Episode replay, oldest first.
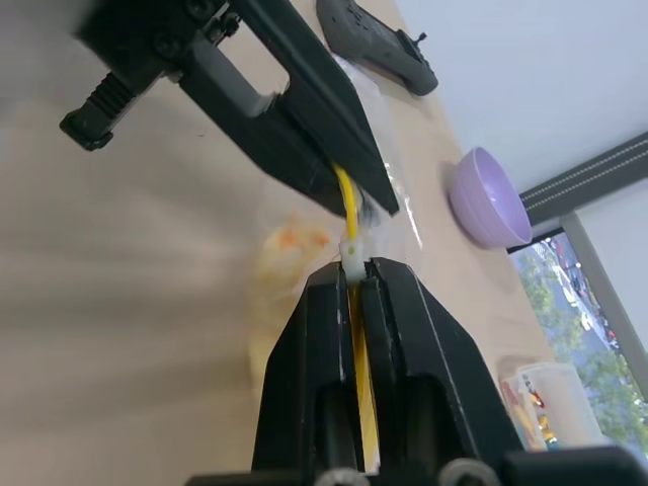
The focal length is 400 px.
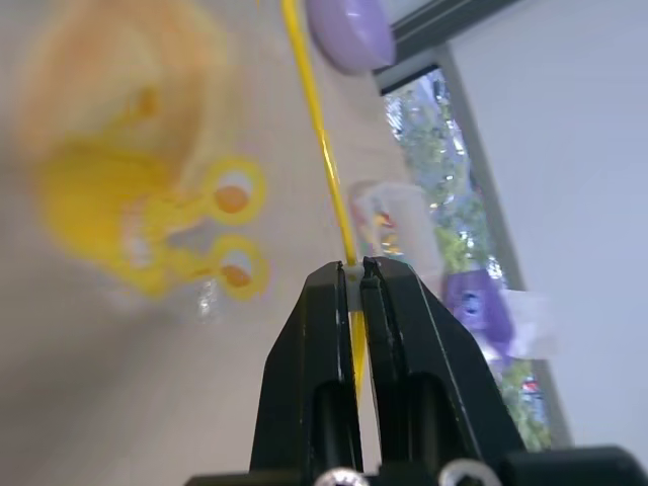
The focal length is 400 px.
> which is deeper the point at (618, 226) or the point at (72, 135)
the point at (618, 226)
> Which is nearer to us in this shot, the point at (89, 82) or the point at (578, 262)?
the point at (89, 82)
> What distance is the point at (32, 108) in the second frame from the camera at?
15.3 centimetres
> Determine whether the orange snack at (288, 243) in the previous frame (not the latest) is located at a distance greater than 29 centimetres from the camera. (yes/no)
no
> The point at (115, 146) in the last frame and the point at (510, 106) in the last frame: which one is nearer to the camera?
the point at (115, 146) in the last frame
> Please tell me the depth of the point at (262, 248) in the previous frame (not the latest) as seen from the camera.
20.4 centimetres
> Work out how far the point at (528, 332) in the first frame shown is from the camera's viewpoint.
42.9 centimetres
